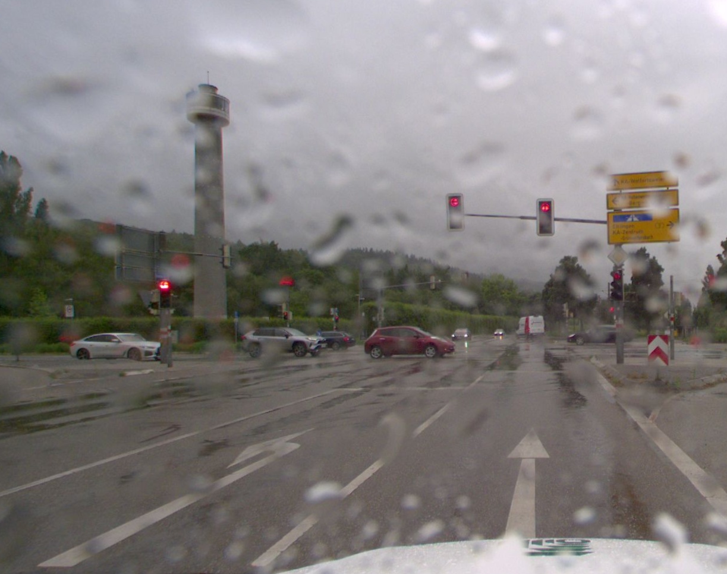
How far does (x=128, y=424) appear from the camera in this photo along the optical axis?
1078 centimetres

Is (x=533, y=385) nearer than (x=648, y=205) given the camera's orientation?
Yes

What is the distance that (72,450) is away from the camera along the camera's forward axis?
344 inches

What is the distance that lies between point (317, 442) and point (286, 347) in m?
26.5

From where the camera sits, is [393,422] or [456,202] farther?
[456,202]

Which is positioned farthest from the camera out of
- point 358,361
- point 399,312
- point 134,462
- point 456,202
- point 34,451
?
point 399,312

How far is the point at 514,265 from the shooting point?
20.9 meters

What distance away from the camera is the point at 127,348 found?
111ft

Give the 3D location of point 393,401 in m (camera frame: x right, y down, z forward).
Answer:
(0.68, 2.26, 11.81)

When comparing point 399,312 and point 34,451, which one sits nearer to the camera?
point 34,451

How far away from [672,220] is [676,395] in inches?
407

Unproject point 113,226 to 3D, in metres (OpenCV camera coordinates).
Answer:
(-9.92, -2.45, 29.02)

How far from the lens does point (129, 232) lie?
29693mm

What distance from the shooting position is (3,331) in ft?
209

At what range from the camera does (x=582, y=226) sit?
2012 centimetres

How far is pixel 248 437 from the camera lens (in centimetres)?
864

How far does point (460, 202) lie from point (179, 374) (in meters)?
11.6

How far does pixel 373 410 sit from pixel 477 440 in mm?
3478

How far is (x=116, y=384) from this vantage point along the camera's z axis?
19.7m

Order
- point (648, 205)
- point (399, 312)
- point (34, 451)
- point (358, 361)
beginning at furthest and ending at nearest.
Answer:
point (399, 312) > point (358, 361) > point (648, 205) > point (34, 451)

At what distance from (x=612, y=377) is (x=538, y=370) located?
3.71 meters

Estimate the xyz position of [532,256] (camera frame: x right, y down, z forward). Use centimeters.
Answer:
(628, -119, 2068)

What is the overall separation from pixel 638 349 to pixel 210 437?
9300mm
